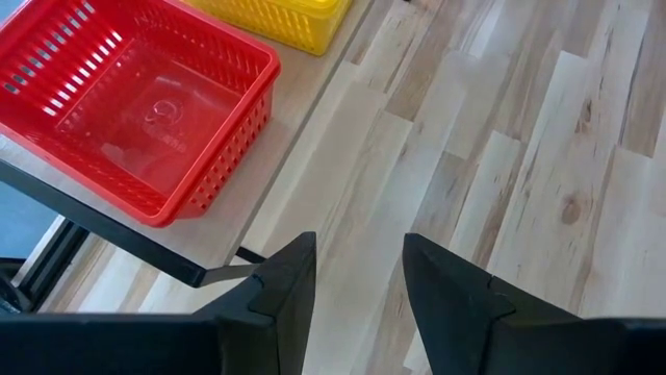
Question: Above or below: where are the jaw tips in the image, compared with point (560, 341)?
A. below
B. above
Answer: B.

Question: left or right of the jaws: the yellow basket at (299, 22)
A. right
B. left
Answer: B.

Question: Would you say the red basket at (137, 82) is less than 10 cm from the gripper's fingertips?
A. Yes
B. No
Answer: B.

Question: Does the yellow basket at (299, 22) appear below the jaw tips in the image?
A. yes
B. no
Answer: B.

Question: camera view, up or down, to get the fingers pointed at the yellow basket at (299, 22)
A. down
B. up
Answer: B.

